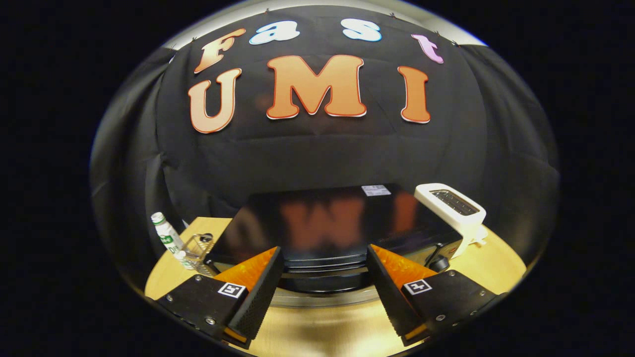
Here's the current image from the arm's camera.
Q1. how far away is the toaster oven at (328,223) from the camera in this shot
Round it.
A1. 20 centimetres.

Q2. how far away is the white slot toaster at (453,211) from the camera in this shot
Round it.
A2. 25 centimetres.

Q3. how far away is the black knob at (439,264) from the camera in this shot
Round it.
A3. 15 centimetres.

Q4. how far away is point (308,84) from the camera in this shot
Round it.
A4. 46 centimetres.

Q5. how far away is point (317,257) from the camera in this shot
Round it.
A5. 15 centimetres.

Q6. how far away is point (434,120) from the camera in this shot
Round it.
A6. 53 centimetres.

